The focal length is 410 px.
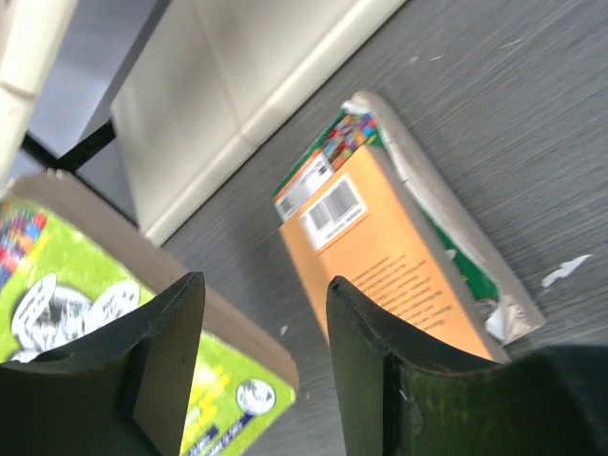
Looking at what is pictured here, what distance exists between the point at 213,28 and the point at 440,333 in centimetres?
38.2

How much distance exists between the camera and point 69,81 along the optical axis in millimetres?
684

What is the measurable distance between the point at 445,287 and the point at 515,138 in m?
0.107

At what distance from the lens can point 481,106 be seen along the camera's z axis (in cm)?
28.2

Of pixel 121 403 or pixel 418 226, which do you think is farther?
pixel 418 226

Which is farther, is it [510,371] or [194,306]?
[194,306]

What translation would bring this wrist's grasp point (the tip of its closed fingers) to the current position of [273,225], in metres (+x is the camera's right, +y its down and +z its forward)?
(-0.016, -0.022, 0.256)

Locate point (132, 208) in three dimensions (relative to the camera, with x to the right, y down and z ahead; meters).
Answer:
(-0.257, -0.029, 0.596)

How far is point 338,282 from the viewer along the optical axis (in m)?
0.136

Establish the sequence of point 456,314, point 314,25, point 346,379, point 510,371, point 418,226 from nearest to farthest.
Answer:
point 510,371
point 346,379
point 456,314
point 418,226
point 314,25

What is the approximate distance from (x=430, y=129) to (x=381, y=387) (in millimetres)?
259

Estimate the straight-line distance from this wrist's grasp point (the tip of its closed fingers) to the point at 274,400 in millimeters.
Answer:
115

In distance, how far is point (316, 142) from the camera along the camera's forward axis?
0.338 metres

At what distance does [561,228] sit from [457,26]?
15.3cm

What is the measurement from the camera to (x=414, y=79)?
0.313 m

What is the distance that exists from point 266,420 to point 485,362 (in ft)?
0.623

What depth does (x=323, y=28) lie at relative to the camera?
337 mm

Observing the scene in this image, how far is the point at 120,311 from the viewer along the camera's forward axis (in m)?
0.215

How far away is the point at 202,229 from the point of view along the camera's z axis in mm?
483

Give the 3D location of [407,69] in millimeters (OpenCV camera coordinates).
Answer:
(77, -119, 317)

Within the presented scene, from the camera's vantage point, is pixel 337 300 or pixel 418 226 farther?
pixel 418 226

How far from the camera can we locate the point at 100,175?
0.690 meters

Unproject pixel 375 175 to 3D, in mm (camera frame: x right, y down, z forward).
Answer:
(46, -34, 272)

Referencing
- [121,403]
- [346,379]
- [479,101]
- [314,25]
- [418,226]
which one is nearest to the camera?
[121,403]

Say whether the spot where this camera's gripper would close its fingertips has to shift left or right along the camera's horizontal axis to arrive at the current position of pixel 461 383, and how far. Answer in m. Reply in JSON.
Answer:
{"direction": "right", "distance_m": 0.032}

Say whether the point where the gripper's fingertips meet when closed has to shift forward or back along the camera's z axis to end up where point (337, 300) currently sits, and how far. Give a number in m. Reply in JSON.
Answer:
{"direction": "back", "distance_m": 0.025}
